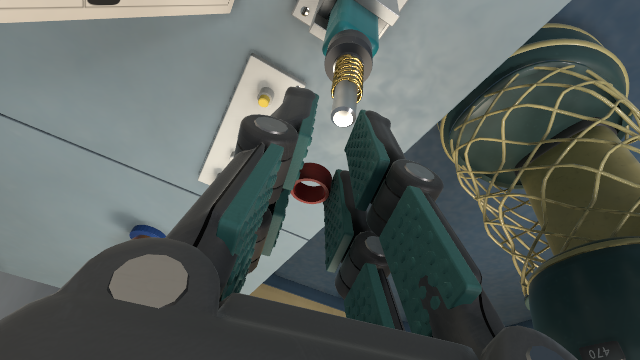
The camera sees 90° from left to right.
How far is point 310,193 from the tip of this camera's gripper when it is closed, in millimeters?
27

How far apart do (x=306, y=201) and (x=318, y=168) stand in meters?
0.02

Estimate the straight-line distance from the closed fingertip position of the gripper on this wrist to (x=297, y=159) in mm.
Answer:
35

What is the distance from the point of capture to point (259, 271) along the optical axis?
74.5cm

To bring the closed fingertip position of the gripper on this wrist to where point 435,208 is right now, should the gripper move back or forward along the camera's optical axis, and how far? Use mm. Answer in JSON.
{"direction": "back", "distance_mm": 50}

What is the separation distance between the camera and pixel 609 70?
2.985 feet

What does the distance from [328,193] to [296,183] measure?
0.01 metres

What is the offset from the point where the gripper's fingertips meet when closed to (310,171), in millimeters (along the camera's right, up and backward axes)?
(-4, 0, -12)

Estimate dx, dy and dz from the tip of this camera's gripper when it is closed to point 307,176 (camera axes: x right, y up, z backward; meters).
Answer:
(-0.006, -0.002, -0.010)

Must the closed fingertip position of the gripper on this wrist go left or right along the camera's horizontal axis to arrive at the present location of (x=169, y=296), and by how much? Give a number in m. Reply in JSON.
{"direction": "left", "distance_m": 0.017}

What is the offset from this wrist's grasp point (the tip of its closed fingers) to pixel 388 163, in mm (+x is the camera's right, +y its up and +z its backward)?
(20, 2, 34)

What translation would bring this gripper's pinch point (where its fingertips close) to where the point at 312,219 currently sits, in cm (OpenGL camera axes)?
(-1.4, -7.4, -44.4)

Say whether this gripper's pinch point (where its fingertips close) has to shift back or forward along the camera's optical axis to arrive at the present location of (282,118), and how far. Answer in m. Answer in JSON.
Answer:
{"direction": "back", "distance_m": 0.033}

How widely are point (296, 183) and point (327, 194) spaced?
0.01 m

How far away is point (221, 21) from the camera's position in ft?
1.10

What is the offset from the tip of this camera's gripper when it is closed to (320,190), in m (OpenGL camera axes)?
(0.000, -0.008, -0.024)

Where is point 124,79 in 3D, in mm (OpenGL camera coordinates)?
(-247, 127, -403)

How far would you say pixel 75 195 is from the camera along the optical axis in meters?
0.60

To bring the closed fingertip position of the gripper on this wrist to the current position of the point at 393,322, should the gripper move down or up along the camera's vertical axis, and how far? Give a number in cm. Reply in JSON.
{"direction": "down", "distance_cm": 4.1}

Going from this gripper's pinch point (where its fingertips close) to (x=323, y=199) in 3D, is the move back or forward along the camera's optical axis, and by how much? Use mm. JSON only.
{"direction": "forward", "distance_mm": 20}
